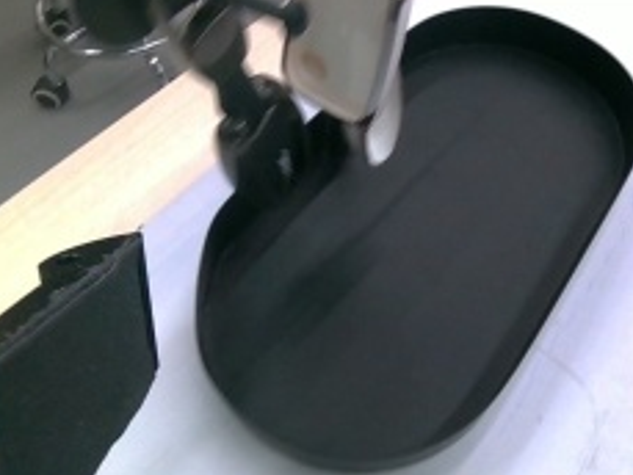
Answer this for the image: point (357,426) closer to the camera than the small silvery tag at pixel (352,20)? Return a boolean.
false
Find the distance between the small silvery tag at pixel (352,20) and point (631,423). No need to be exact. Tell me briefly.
About 21 cm.
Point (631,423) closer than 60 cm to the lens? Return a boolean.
true
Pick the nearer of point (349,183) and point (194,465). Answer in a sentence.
It looks like point (194,465) is nearer.
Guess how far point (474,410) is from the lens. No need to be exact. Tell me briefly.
Around 26 cm.
